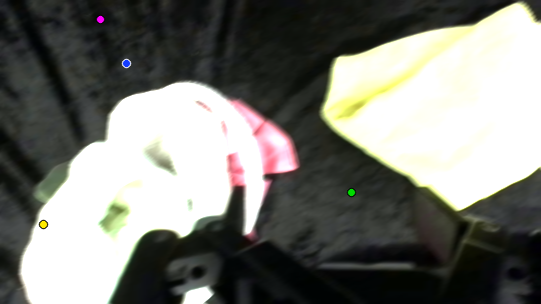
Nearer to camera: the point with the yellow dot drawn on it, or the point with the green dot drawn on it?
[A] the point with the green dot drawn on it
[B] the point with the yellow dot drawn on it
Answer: B
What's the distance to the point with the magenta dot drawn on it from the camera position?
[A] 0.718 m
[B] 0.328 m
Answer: B
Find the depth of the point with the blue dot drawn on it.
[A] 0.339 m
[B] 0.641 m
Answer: A
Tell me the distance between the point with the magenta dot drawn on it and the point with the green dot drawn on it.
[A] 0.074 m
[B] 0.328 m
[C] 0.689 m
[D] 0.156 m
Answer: B
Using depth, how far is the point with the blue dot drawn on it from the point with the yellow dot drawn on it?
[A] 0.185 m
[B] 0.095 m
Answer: A
